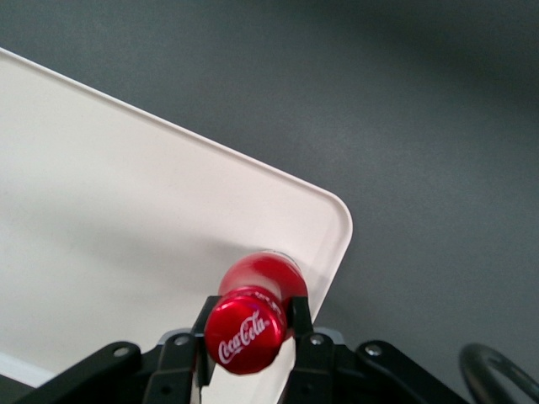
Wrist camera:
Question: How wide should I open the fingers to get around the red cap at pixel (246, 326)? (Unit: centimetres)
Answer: 2.6

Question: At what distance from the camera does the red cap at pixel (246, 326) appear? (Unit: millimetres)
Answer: 111

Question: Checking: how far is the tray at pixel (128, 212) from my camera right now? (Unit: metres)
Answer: 0.299

